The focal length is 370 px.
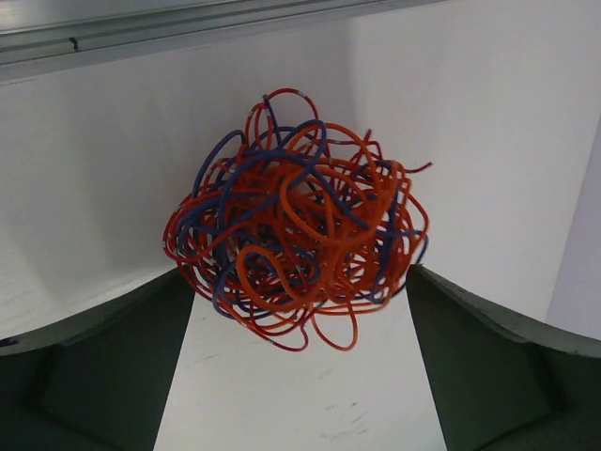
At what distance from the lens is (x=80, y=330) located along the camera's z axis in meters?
0.082

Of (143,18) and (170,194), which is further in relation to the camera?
(170,194)

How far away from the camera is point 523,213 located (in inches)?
10.76

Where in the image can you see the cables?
(296, 221)

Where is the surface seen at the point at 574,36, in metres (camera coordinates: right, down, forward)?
(0.166, -0.119, 0.223)

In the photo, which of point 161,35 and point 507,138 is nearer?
point 161,35

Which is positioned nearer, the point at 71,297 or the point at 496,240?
the point at 71,297

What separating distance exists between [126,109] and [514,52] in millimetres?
205

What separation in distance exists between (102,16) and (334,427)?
27.4 cm

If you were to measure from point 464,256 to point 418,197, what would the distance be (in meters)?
0.075

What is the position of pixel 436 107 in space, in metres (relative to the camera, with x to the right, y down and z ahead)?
(0.071, -0.066, 0.195)

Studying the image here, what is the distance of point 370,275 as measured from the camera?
13.9 cm

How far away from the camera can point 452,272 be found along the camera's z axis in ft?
0.854

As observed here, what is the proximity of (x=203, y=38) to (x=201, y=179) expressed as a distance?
5.1cm

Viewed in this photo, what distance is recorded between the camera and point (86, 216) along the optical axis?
13.6 cm

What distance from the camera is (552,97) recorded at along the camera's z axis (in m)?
0.237

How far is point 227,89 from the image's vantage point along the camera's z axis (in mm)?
142

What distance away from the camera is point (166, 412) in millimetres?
189
